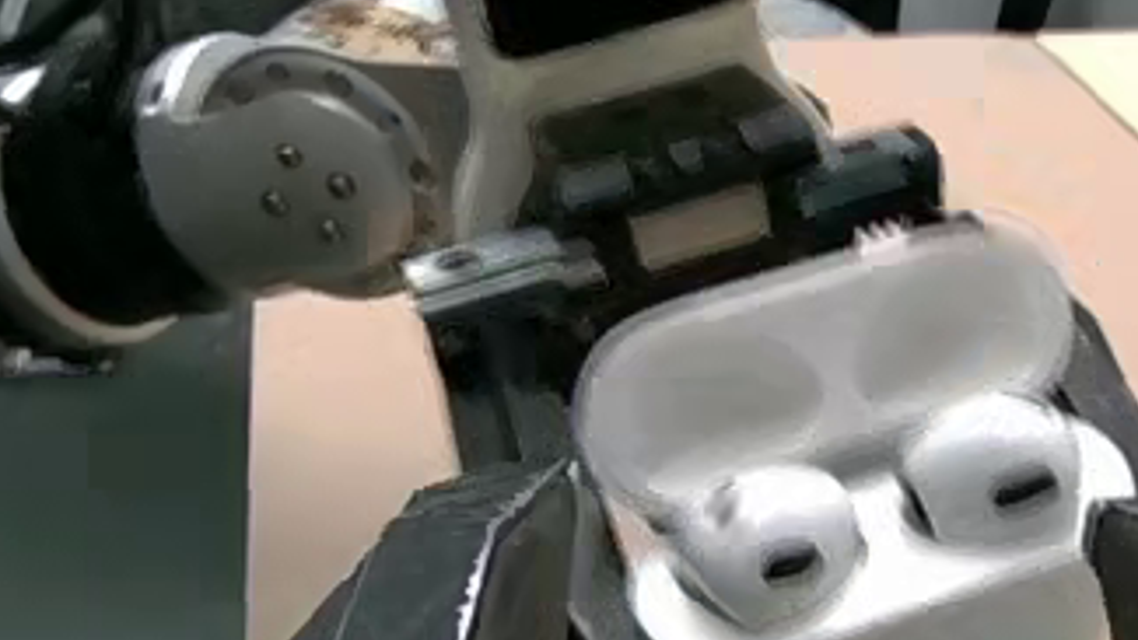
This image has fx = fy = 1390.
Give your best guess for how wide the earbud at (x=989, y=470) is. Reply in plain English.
The earbud at (x=989, y=470): about 18 mm.
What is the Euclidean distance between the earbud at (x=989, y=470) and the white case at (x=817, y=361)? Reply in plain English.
About 20 mm, straight-line.
